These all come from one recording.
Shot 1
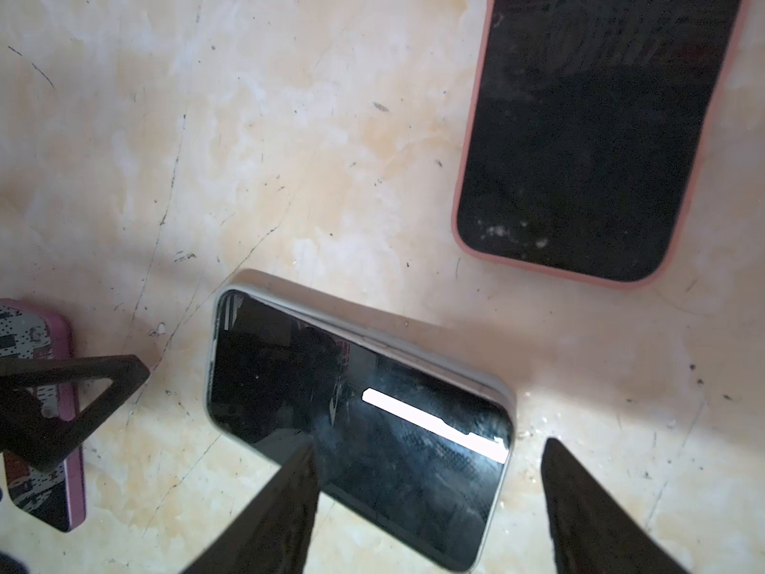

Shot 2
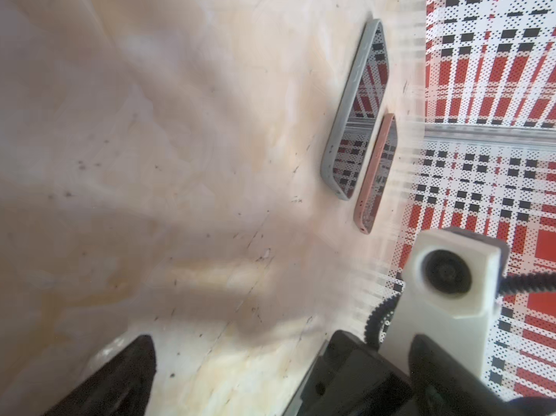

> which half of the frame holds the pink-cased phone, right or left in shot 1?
right
